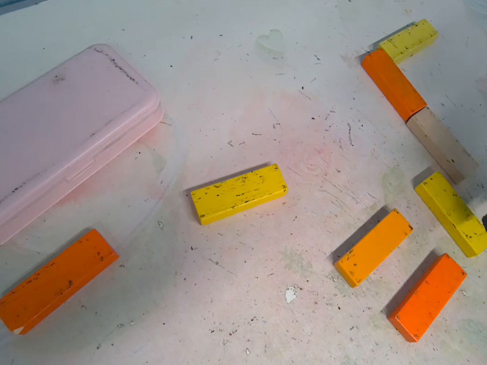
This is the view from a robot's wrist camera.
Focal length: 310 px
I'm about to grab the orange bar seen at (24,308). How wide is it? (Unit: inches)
1.2 in
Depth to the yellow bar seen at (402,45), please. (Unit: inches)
15.1 in
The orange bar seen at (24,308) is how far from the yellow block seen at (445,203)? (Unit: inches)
15.4 in
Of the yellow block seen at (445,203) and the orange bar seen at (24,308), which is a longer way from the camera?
The yellow block
